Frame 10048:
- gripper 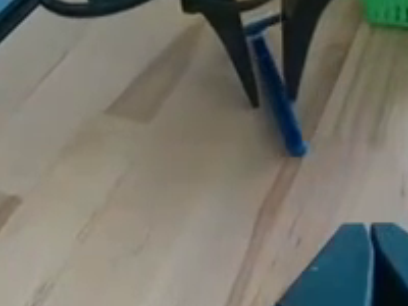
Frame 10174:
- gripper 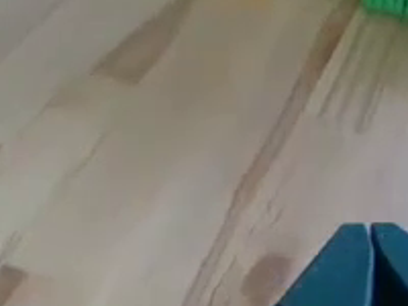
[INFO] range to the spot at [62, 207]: 336 millimetres
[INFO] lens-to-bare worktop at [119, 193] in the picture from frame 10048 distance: 364 millimetres
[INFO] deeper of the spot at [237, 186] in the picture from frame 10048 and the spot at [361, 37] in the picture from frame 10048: The spot at [361, 37] in the picture from frame 10048
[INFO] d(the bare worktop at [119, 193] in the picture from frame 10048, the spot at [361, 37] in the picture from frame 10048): 193 millimetres
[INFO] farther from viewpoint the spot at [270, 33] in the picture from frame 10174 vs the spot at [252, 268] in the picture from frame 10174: The spot at [270, 33] in the picture from frame 10174
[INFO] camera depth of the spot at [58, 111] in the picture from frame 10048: 416 millimetres
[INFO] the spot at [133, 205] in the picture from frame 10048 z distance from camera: 357 millimetres
